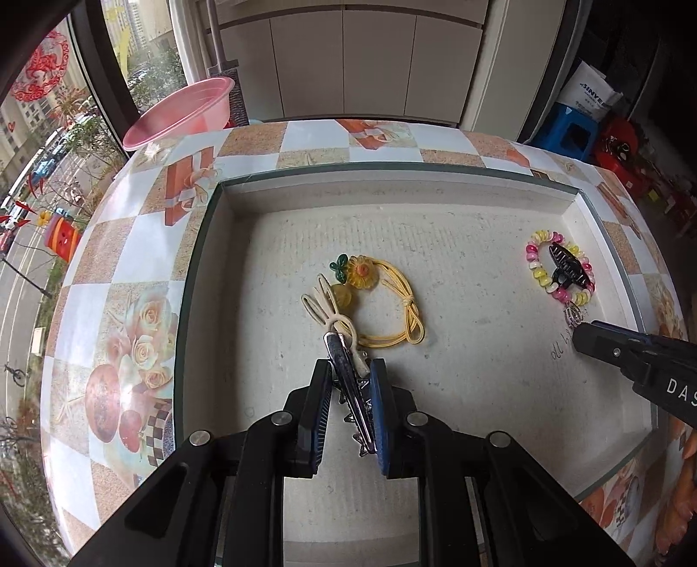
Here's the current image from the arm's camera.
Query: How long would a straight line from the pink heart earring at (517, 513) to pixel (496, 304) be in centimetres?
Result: Pink heart earring not found
Query: Point to a metal hair clip, then give the depth in centimetres.
Result: (349, 384), 12.2 cm
Query: Give the 3D distance separating the tray at (205, 279) and pixel (263, 208). [centimetres]
Result: 6.7
Query: what depth is pixel (187, 93) at
[centimetres]
Result: 59.6
Query: What is the direct line distance between the cream bunny clip at (325, 305) and pixel (376, 346) in centimetres?
Result: 3.4
